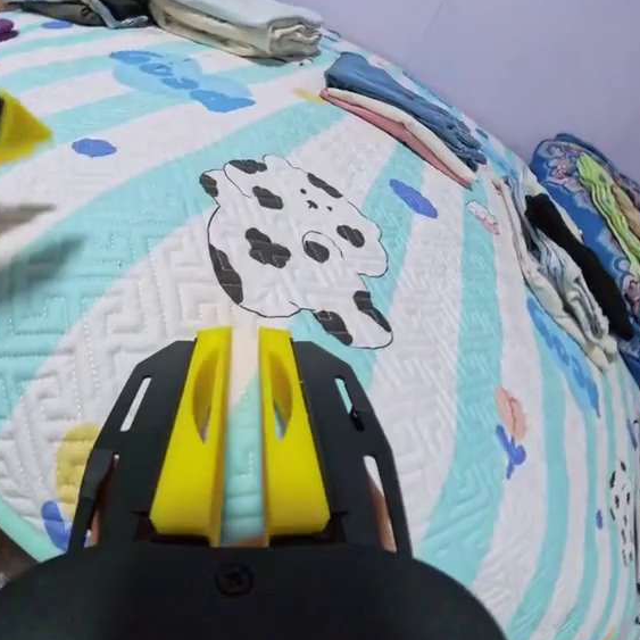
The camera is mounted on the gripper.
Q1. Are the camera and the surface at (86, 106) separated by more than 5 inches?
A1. Yes

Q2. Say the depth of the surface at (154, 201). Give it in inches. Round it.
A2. 8 inches

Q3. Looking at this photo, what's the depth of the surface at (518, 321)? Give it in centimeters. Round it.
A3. 38 centimeters

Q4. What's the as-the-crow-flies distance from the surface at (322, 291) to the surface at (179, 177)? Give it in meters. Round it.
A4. 0.14 meters

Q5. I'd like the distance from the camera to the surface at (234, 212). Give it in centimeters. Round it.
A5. 23 centimeters

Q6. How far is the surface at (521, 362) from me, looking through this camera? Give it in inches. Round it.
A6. 13 inches

